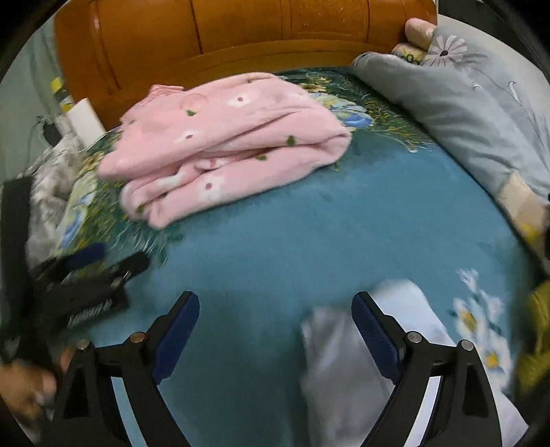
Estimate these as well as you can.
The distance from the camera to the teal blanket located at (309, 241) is 0.198m.
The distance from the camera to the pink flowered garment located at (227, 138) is 0.200m.
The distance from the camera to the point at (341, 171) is 0.250m.
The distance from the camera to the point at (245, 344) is 0.147m.
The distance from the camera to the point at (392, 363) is 0.061m.
